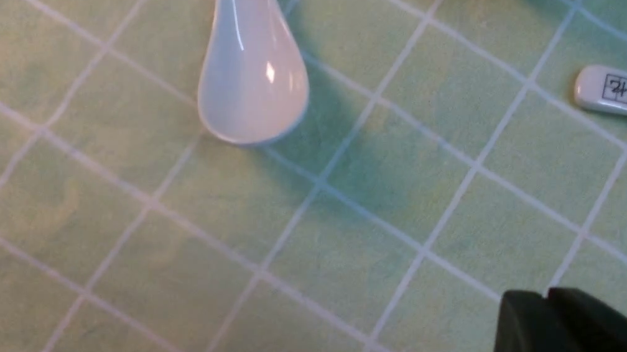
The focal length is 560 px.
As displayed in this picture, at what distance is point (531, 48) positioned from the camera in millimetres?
207

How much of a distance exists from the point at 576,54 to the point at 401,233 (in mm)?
93

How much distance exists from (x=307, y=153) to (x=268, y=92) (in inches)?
1.00

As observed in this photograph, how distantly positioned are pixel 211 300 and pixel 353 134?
0.076 meters

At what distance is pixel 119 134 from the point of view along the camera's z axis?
0.663 ft

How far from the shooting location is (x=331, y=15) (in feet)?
0.684

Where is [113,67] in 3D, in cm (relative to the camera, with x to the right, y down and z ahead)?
(-7.1, -3.9, 20.6)

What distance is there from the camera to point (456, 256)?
19.8 cm

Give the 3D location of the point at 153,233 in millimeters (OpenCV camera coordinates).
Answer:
(-55, 20, 197)

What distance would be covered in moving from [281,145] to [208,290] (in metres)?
0.056

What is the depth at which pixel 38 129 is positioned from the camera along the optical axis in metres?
0.202

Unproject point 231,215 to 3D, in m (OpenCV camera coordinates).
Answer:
(-0.028, 0.014, 0.198)

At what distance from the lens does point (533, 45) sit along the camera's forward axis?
20.7 centimetres

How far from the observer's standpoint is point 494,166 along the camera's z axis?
0.662 feet

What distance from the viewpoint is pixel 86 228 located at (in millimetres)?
197

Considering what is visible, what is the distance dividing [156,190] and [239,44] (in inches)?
2.32

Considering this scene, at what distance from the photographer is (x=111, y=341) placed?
0.630ft

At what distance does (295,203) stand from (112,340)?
0.076 metres
